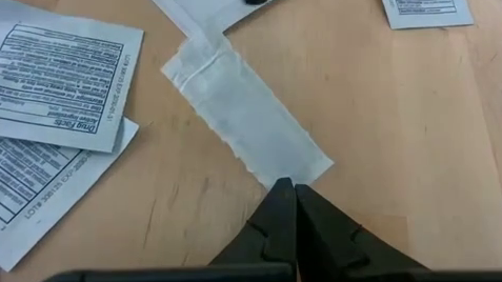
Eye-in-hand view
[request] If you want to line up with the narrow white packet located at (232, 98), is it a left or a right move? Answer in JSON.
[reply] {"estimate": "left"}
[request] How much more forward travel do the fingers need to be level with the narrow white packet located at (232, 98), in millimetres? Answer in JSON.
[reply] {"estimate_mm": 20}
